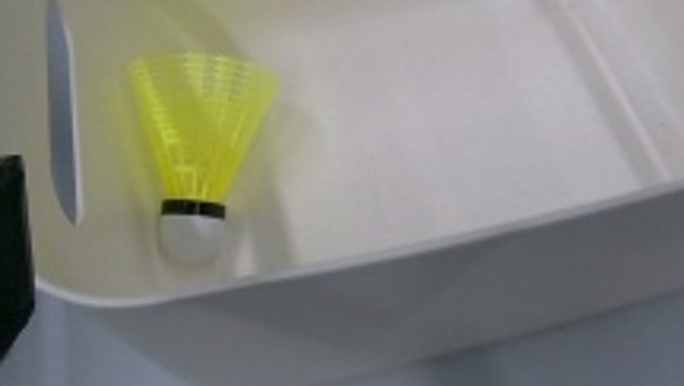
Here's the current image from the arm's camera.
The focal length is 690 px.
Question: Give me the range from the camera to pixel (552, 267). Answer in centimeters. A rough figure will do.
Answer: About 18 cm

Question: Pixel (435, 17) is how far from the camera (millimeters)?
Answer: About 338 mm

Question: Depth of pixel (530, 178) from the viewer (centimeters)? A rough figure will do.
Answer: About 30 cm

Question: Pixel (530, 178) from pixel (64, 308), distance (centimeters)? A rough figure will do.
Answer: About 21 cm

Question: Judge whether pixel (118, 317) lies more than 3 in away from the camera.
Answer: Yes

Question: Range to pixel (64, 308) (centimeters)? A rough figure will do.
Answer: About 29 cm

